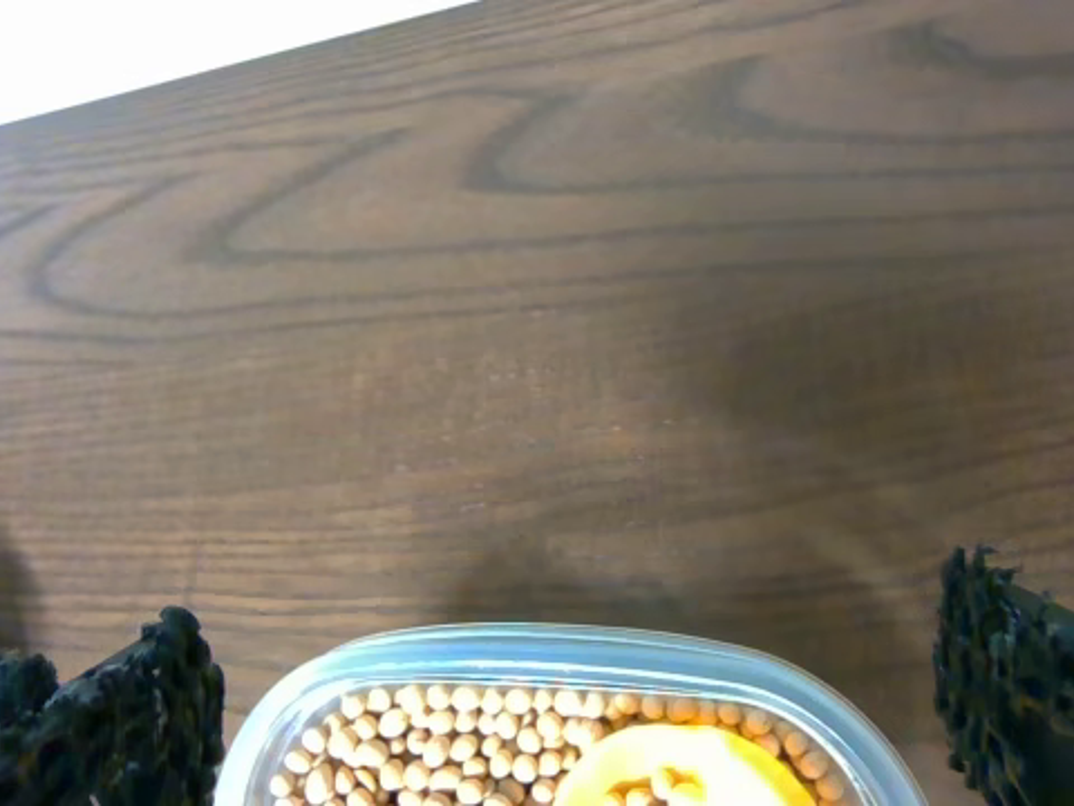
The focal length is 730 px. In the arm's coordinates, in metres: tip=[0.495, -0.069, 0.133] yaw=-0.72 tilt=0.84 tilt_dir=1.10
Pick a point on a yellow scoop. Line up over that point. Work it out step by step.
Yellow scoop: at (726, 769)
Going straight down, the gripper lands at: (635, 676)
Error right in the image ≈ 0.016 m
Error up in the image ≈ -0.019 m
Image right, in the arm's axes = (cos(yaw), sin(yaw)) = (cos(-0.72), sin(-0.72)) = (0.752, -0.659)
Image up, in the arm's axes = (-sin(yaw), cos(yaw)) = (0.659, 0.752)
Move = error right · image right + error up · image up = 0.016 · (0.752, -0.659) + (-0.019) · (0.659, 0.752) = (0.000, -0.025) m
Goal = tip + move = (0.495, -0.069) + (0.000, -0.025) = (0.495, -0.094) m
Distance to move = √(0.000² + (-0.025)²) = 0.025 m
Already lined up (within 0.02 m)? 0.025 ≥ 0.02, so no
